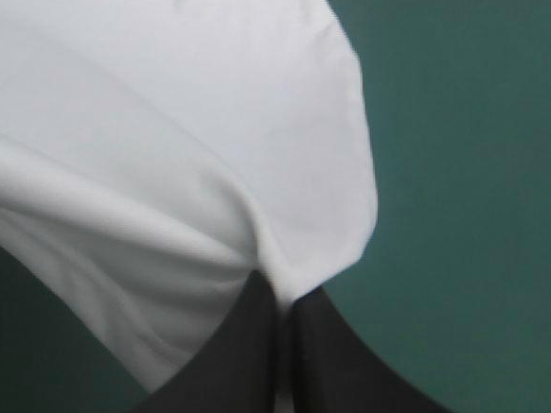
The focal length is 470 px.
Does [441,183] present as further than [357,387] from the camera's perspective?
Yes

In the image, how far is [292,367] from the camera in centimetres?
10.7

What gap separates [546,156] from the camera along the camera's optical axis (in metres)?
0.36

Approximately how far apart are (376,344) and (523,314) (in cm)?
11.1

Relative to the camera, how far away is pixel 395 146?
13.75 inches

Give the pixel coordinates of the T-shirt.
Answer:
(162, 146)

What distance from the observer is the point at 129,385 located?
0.31m

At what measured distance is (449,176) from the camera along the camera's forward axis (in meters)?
0.35

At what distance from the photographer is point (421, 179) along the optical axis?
0.35 metres

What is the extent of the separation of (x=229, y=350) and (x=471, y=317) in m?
0.30

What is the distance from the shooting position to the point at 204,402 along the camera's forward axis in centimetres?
6.7

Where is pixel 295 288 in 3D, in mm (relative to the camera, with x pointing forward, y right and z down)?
(108, 5, 19)

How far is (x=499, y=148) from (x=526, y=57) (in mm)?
80

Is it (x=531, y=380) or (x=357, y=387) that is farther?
(x=531, y=380)

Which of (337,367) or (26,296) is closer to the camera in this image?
(337,367)

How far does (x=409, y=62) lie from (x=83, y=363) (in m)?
0.31

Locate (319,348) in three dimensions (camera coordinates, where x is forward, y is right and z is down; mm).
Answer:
(83, 8, 25)

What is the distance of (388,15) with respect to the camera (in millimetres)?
360
